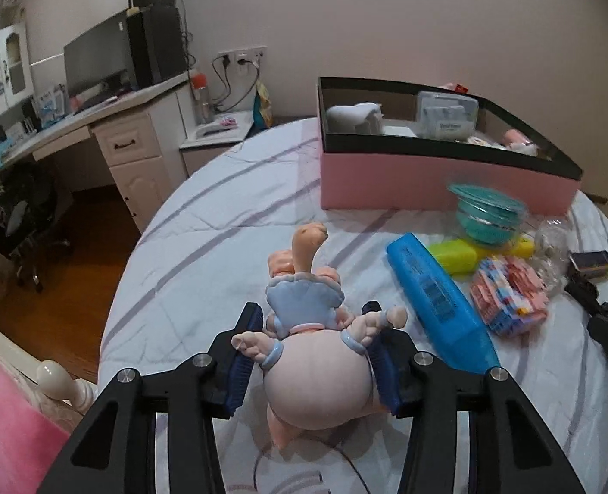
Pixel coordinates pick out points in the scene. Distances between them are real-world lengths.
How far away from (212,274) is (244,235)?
3.7cm

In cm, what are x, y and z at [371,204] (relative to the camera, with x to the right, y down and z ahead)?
(5.0, -3.2, 19.1)

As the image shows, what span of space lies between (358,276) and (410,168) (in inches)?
3.35

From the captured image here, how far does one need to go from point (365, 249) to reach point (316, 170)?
107mm

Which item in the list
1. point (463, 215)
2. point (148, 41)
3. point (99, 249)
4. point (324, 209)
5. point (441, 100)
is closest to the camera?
point (463, 215)

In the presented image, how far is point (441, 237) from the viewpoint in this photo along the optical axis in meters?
0.17

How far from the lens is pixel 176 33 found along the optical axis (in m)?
0.81

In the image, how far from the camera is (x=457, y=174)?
0.17m

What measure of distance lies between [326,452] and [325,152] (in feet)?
0.55

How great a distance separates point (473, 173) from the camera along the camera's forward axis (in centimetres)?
16.6

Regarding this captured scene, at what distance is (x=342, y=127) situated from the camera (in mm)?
227

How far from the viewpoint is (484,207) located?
13.0cm

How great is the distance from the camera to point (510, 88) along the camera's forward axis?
1.00 m

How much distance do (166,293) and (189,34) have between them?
1416 millimetres

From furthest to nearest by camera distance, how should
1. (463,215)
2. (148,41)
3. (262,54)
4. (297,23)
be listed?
(262,54) → (297,23) → (148,41) → (463,215)

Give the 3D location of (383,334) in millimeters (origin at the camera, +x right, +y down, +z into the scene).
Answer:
(28, 31, 88)

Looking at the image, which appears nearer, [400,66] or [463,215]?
[463,215]

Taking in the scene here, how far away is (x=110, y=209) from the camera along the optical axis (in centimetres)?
147.6

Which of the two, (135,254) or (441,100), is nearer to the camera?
(135,254)

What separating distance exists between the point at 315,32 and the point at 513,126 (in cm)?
111.4

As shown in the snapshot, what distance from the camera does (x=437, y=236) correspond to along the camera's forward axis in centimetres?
16.9

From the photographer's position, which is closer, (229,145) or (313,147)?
(313,147)

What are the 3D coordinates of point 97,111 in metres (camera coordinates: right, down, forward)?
(-0.800, -0.510, 0.686)
